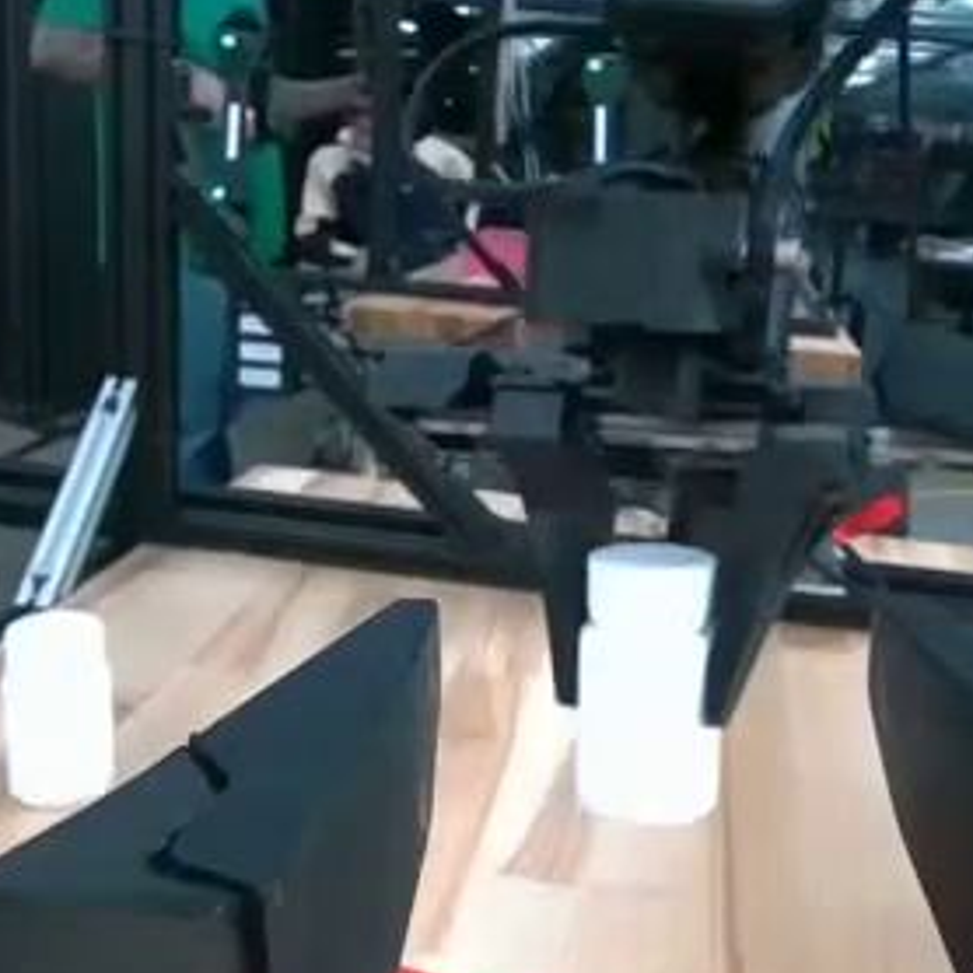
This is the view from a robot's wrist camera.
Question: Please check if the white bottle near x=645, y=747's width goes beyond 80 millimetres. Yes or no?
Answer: no

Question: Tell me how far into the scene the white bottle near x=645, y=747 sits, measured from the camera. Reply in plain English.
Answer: Its depth is about 323 millimetres.

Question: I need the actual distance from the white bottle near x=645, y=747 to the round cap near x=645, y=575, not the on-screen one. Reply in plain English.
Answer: approx 52 millimetres

